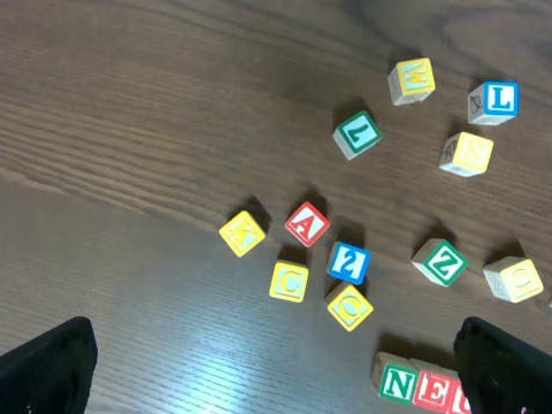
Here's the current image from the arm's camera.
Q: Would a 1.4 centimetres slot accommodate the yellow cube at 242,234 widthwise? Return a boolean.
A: False
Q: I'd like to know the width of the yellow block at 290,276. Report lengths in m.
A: Approx. 0.029 metres.
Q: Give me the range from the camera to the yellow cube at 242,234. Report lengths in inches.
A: Approx. 12.9 inches.
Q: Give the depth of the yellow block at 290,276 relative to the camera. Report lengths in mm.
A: Approx. 324 millimetres.
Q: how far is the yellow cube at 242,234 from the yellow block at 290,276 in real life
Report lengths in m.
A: Approx. 0.056 metres.
